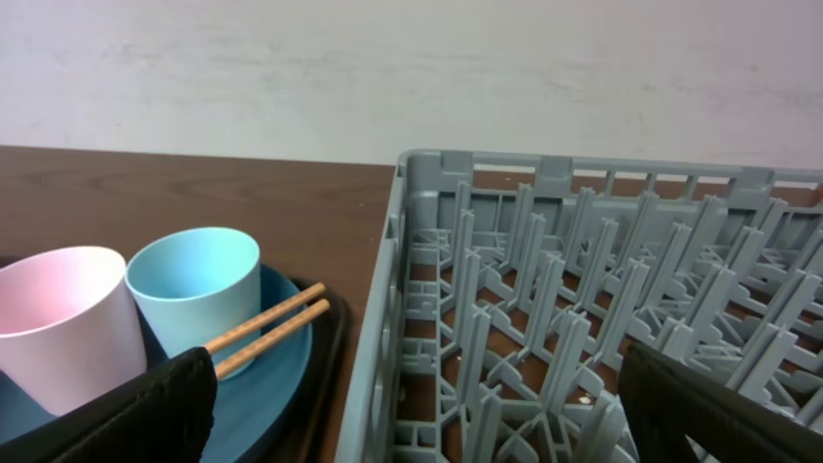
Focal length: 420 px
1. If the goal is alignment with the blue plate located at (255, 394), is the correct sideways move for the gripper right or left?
Left
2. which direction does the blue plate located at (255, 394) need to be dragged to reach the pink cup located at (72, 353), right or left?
Left
